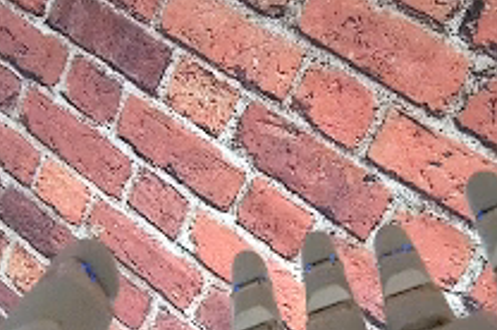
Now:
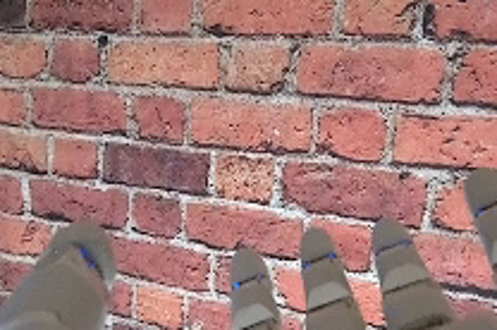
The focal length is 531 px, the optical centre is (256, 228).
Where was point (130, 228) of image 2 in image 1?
[59, 91]
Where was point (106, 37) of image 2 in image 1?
out of view
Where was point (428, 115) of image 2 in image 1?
[424, 125]
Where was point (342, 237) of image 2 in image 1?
[282, 213]
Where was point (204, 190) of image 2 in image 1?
[153, 88]
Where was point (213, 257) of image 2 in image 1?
[137, 166]
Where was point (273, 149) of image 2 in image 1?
[245, 80]
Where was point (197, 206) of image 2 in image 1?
[139, 103]
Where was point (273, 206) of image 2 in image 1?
[221, 143]
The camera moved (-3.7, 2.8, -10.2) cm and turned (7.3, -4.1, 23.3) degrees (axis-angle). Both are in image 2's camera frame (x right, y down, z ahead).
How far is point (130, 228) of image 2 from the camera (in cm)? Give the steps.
Match in image 1: (59, 91)
Lens distortion: small, but non-square pixels can throw off triangulation
Estimated depth ≈ 82.9 cm
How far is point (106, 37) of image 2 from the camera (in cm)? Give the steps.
Match in image 1: out of view, so can't triangulate
Estimated depth ≈ 78.6 cm
